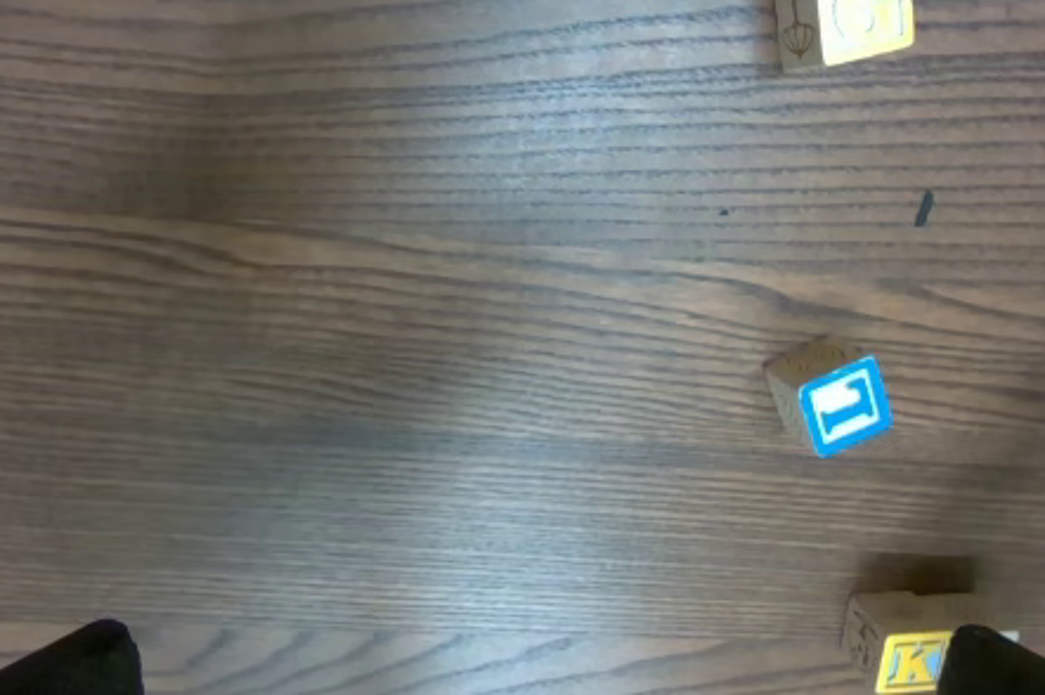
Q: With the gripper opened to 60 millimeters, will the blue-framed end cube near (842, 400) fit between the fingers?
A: Yes
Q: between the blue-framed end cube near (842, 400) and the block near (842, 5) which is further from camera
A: The blue-framed end cube
